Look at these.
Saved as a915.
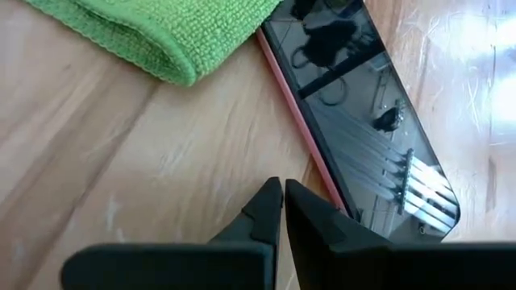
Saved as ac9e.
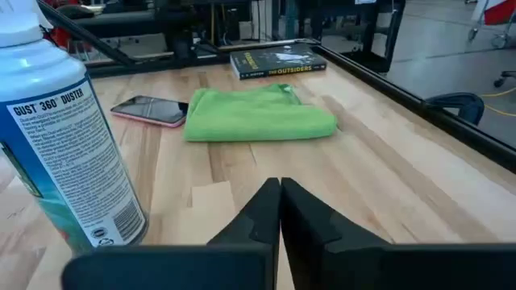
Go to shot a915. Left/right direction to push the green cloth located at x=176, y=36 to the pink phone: right.
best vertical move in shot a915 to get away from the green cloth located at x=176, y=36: down
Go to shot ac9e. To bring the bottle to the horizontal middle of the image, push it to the right.
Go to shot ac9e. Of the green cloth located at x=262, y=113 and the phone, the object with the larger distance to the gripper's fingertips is the phone.
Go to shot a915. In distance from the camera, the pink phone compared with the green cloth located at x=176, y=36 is farther.
